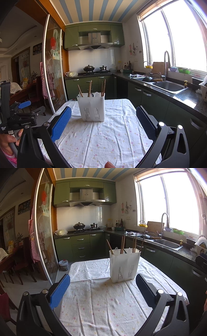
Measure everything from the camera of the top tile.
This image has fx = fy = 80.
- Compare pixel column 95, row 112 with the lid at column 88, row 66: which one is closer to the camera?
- Pixel column 95, row 112
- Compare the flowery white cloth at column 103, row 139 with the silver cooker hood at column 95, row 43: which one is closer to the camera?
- The flowery white cloth
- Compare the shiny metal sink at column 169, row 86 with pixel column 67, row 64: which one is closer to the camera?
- The shiny metal sink at column 169, row 86
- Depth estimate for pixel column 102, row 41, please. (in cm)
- 233.3 cm
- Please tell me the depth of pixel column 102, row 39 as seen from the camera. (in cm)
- 231.2 cm
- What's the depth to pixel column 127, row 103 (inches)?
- 23.7 in
